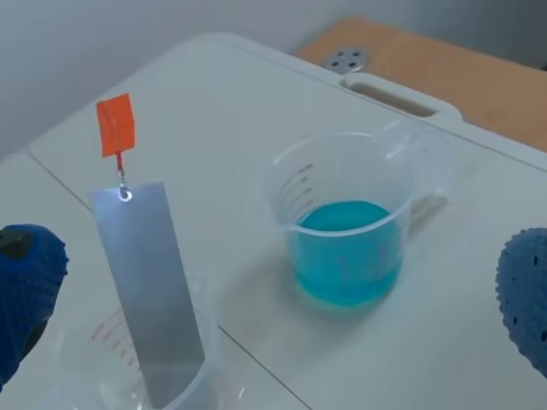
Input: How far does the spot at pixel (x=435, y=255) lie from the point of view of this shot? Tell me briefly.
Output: 15.6in from the camera.
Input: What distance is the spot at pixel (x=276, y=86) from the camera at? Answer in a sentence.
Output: The camera is 22.7in from the spot at pixel (x=276, y=86).
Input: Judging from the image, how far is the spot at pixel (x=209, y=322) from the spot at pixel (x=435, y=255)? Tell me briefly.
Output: About 6.5in, straight-line.
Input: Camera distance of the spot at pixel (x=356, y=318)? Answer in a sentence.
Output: The depth is 14.6in.
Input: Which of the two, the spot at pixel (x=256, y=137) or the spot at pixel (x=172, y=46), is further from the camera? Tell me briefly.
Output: Looks like the spot at pixel (x=172, y=46).
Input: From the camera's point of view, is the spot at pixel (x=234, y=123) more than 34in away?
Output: Nope.
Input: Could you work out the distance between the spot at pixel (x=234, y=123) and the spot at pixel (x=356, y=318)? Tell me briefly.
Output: roughly 9.9in
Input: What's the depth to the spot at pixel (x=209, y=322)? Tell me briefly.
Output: Roughly 15.0in from the viewpoint.
